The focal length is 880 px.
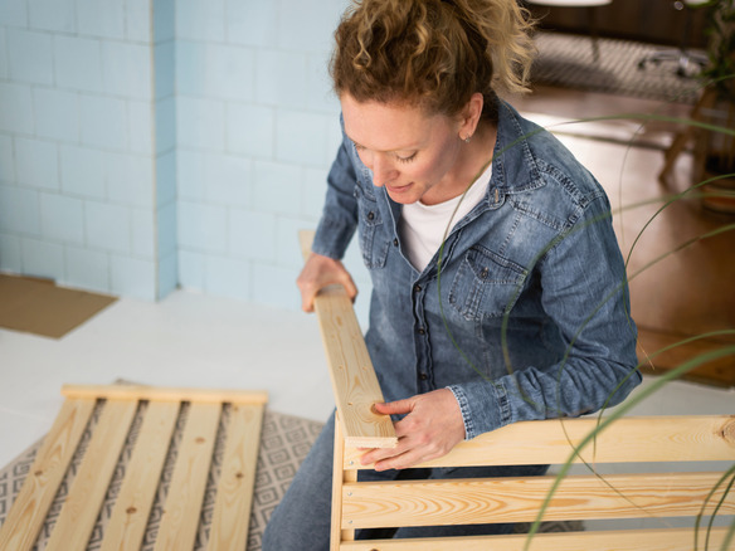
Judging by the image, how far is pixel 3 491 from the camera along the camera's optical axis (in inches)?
90.4

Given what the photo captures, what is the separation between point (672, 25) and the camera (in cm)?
788

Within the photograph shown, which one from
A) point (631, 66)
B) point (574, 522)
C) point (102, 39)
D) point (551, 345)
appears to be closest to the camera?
point (551, 345)

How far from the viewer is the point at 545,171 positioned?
1452 mm

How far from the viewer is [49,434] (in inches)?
99.3

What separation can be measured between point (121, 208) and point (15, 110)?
21.0 inches

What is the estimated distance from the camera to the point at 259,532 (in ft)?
7.36

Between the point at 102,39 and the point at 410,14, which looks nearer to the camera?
the point at 410,14

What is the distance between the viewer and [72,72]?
10.4 feet

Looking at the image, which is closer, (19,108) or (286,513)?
(286,513)

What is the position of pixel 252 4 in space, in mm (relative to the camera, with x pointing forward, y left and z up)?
(3014, 394, 928)

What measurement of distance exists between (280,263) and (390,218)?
5.75 feet

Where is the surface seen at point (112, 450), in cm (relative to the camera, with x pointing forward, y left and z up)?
(247, 71, -49)

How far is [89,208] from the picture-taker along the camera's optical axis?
11.1 feet

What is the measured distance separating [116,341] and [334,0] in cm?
139

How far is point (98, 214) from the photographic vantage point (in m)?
3.37

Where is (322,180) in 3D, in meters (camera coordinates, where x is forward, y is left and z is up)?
(3.17, 0.16, 0.34)

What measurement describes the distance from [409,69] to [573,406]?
57cm

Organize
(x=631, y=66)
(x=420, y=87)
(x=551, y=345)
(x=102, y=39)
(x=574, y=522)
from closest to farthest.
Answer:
(x=420, y=87) < (x=551, y=345) < (x=574, y=522) < (x=102, y=39) < (x=631, y=66)

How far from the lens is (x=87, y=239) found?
342 cm

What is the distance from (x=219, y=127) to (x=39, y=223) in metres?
0.85

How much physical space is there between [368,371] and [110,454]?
4.36 feet
